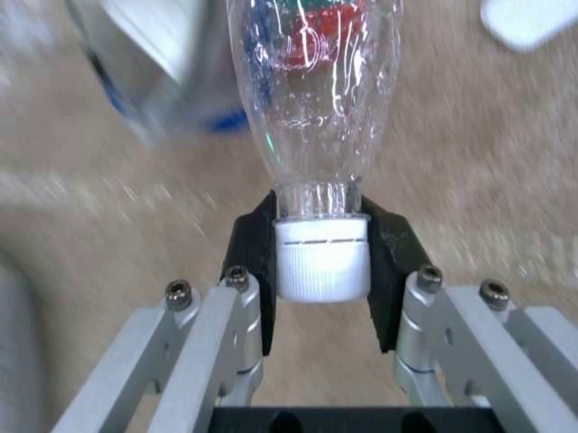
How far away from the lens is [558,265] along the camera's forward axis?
0.28 m

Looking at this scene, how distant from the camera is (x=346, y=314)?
1.095 feet

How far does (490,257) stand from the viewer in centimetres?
29.8

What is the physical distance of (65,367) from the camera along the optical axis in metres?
0.36

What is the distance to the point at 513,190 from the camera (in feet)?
1.03

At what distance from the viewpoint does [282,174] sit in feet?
0.39

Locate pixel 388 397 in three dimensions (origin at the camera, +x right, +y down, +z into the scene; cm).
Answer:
(10.3, 14.1, 30.1)

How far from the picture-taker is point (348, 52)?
106mm

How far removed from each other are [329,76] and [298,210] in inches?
1.53

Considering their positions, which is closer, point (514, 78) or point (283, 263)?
point (283, 263)

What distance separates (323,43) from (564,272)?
0.32m

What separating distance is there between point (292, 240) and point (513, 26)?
43.5 centimetres

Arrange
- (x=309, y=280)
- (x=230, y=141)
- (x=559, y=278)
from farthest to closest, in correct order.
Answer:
(x=230, y=141)
(x=559, y=278)
(x=309, y=280)

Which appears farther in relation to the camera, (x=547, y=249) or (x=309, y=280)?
(x=547, y=249)

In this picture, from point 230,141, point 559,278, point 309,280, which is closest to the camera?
point 309,280

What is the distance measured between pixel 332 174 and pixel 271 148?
25 millimetres

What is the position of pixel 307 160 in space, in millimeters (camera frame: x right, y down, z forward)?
(8, -16, 114)

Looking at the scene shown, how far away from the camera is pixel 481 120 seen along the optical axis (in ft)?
1.14

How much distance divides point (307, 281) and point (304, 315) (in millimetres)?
246

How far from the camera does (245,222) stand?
0.379ft

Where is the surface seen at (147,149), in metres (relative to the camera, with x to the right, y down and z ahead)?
(-0.210, -0.074, 0.443)

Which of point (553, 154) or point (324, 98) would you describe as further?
point (553, 154)

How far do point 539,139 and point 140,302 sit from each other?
0.49 meters
